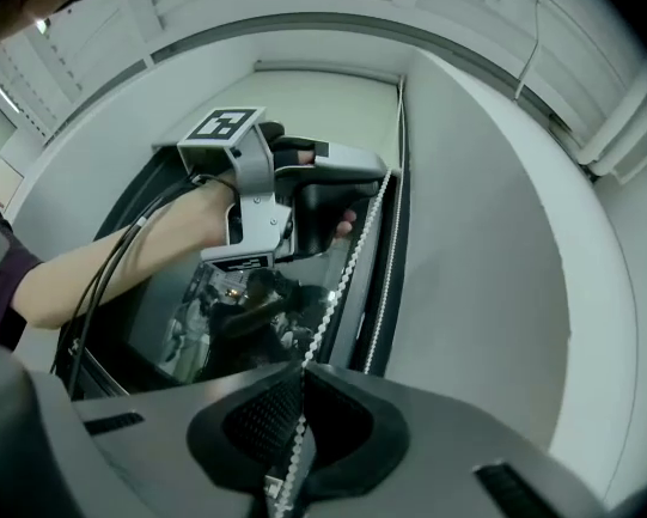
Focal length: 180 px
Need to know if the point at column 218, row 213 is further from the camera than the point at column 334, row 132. no
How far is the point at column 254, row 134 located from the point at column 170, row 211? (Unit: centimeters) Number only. 10.1
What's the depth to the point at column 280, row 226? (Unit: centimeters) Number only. 12.8
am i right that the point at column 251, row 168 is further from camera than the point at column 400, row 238 no
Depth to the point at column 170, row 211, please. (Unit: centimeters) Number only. 12.8
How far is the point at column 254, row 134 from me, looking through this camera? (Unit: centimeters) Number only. 11.6
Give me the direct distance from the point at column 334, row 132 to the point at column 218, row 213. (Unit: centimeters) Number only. 44.6
